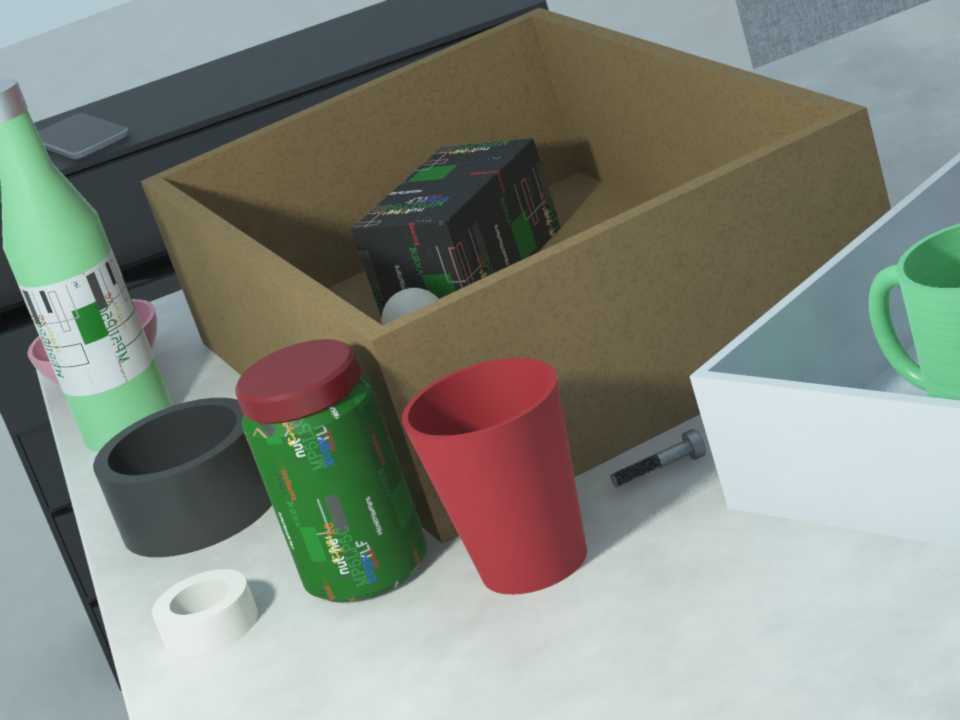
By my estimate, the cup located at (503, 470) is 108.8 centimeters from the camera.
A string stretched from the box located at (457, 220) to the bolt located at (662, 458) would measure 29.4 centimeters.
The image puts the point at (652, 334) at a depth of 121.5 centimeters.
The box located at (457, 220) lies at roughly 142.5 centimeters from the camera.
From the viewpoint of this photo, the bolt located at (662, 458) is 118.8 centimeters away.
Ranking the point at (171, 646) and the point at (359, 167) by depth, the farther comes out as the point at (359, 167).
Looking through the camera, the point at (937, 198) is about 123.6 centimeters away.
